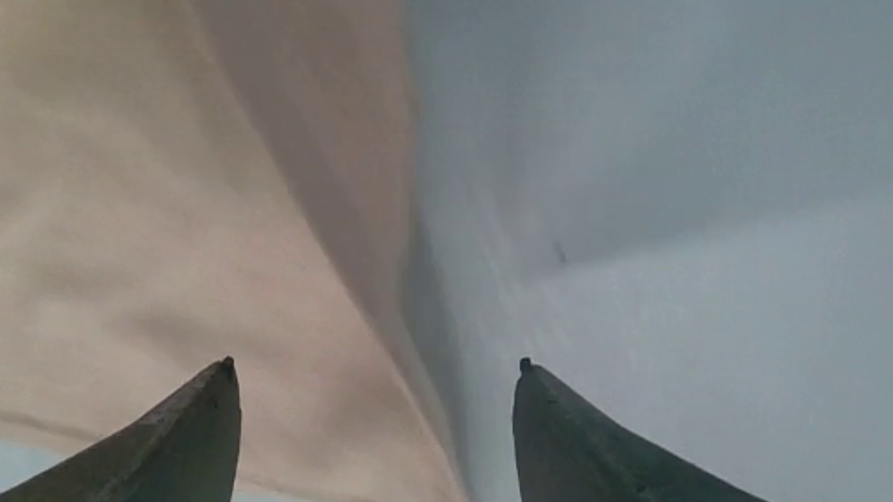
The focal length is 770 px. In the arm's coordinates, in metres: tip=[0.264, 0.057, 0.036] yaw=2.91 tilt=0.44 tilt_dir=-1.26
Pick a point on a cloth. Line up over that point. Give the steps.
Cloth: pixel (16, 140)
Going straight down, the gripper lands at: (406, 302)
Gap right in the picture ≈ -0.090 m
Gap up in the picture ≈ 0.031 m
Picture right, in the arm's axes = (cos(yaw), sin(yaw)) = (cos(2.91), sin(2.91)) = (-0.973, 0.230)
Picture up, in the arm's axes = (-sin(yaw), cos(yaw)) = (-0.230, -0.973)
Move = gap right × picture right + gap up × picture up = -0.090 × (-0.973, 0.230) + 0.031 × (-0.230, -0.973) = (0.080, -0.051) m
Target = tip + move = (0.264, 0.057) + (0.080, -0.051) = (0.344, 0.006) m
Length of the move = √(0.080² + (-0.051)²) = 0.095 m
Already lined up (within 0.02 m)? 0.095 ≥ 0.02, so no
